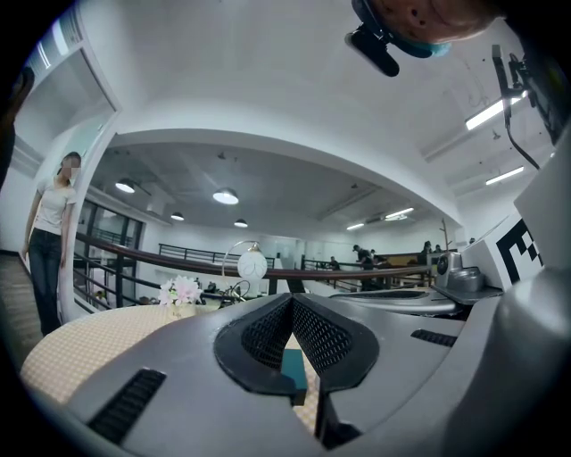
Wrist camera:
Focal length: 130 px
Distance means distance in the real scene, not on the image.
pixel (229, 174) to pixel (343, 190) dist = 3.16 meters
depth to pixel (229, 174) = 3.17 meters
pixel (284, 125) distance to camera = 1.19 meters
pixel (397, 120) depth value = 1.54 meters
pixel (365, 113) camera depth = 1.51 meters
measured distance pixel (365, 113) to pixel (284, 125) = 1.40 meters
